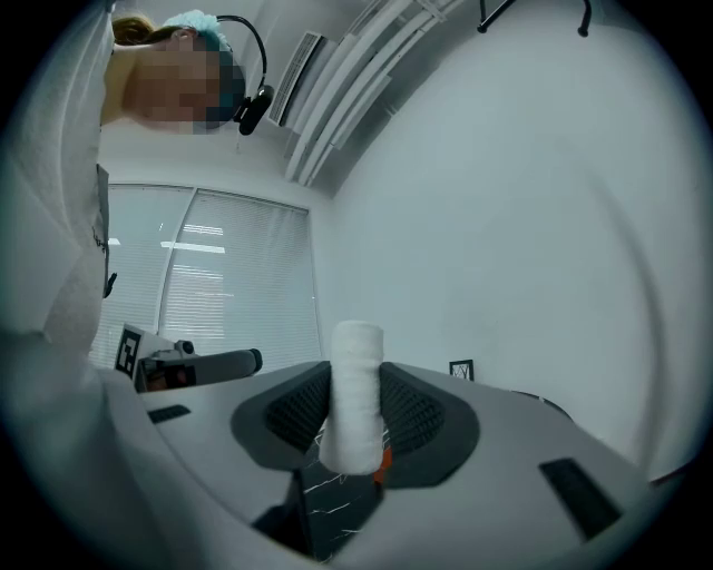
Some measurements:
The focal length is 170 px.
farther from camera: the small white cloth-wrapped roll at pixel (354, 387) than the spot at (328, 193)?
1) No
2) Yes
=> 1)
What is the depth value of the spot at (309, 212)?
1) 3.21 m
2) 1.62 m
=> 2)
Not the pixel distance, the real one: how far is the small white cloth-wrapped roll at pixel (354, 387) from the spot at (293, 177)?
1) 2.14 m
2) 1.02 m
=> 1)
